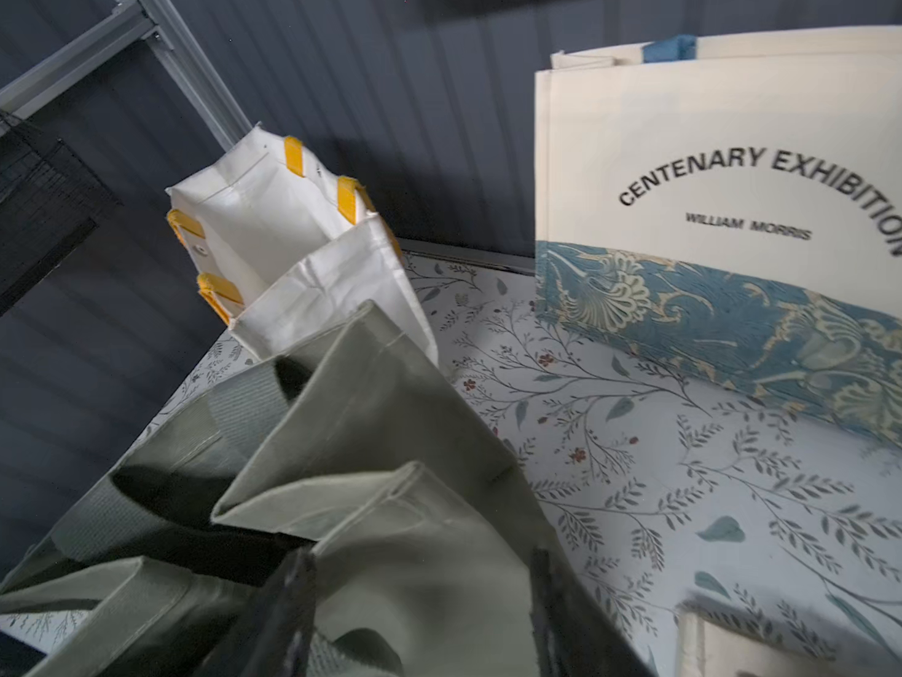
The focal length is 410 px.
- Which way and how far, horizontally and vertically, to line the fingers up with the bag at 761,242? I need it in centimeters.
- Right by 26.1 centimeters, then up by 0.5 centimeters.
- Project the fingertip-to-bag at 761,242 vector onto the approach axis: how long is it? I need it in centimeters.
- 26.0 centimeters.
